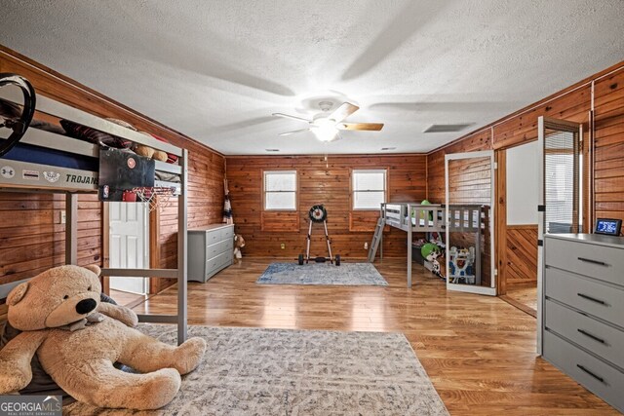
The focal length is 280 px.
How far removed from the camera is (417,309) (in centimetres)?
327

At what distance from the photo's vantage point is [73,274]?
1.78 metres

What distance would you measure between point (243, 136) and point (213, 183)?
5.44 ft

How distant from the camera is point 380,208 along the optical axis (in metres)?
6.09

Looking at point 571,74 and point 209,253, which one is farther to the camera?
point 209,253

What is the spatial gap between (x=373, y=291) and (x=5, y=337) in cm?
356

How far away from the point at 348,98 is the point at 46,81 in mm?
2659

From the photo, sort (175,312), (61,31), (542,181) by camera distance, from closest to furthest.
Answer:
(61,31) → (542,181) → (175,312)

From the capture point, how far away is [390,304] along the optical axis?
3.42 meters

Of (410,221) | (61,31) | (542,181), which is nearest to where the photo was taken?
(61,31)

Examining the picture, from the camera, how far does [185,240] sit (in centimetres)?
240

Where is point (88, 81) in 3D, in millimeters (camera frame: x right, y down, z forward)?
(-2019, -1144, 2492)

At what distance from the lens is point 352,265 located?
18.1 ft

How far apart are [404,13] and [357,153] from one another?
453 cm

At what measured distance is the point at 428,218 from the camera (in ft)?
14.1

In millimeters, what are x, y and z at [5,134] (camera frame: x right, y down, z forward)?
(-1176, -281, 1060)

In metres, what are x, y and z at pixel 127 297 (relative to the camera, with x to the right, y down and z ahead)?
(-2.51, 1.22, 3.75)

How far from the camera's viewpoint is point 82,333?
1736 millimetres

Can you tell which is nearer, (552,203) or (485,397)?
(485,397)

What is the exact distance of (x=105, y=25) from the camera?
1.72 metres

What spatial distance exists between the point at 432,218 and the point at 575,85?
227cm

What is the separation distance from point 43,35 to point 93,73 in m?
0.53

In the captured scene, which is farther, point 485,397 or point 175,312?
point 175,312
